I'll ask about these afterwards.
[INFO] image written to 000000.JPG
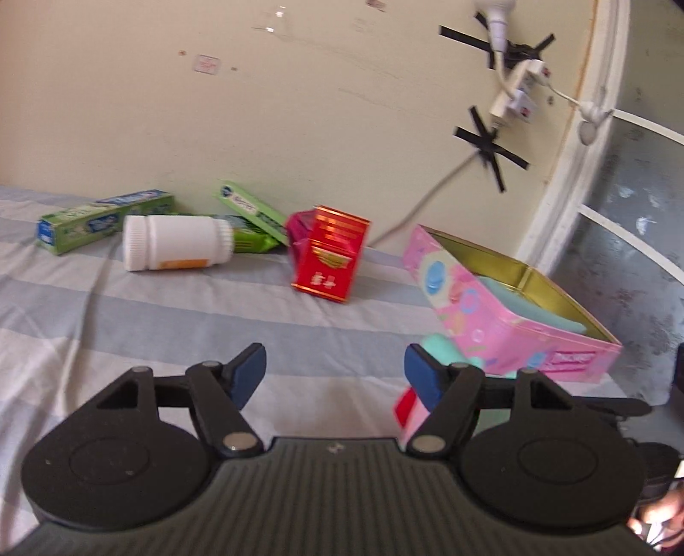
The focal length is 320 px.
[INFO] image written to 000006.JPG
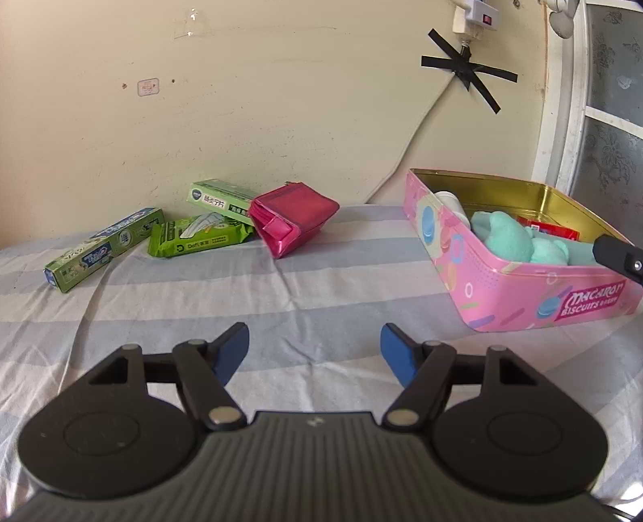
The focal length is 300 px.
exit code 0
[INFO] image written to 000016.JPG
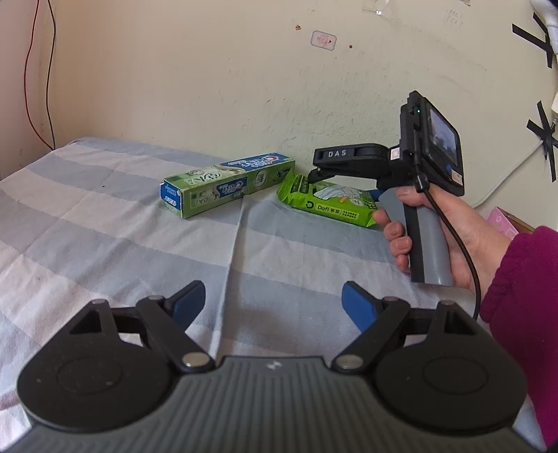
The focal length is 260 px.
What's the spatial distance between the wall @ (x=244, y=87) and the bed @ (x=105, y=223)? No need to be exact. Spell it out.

twenty-seven centimetres

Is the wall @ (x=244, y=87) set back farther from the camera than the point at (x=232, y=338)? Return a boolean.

true

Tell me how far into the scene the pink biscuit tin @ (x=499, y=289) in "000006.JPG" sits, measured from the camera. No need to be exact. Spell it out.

twenty-one centimetres

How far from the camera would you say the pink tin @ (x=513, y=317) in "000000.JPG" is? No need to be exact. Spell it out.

twenty-seven centimetres

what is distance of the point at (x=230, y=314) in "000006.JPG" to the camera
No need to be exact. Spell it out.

twenty-five centimetres

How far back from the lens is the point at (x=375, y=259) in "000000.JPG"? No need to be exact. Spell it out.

fifty-one centimetres

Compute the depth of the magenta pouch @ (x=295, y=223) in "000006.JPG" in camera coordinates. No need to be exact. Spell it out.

thirty-one centimetres

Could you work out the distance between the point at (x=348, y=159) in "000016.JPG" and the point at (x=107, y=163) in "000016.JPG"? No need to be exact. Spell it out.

thirty-two centimetres

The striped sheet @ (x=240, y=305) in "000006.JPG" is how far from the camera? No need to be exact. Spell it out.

twenty-six centimetres

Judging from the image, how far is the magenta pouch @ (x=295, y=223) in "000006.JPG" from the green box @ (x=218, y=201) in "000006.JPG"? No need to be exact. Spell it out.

twelve centimetres

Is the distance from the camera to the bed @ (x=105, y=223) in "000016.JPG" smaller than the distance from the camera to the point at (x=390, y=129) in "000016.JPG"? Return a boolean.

true

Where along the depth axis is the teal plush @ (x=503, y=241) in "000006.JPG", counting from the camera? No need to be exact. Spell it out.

twenty-five centimetres

